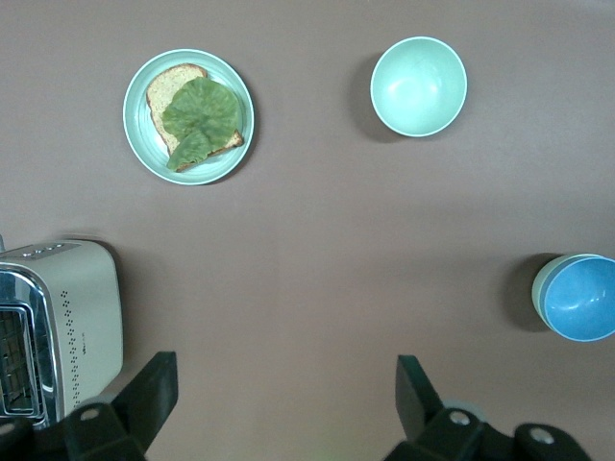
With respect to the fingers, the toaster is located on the left.
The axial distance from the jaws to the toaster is 31.5 centimetres.
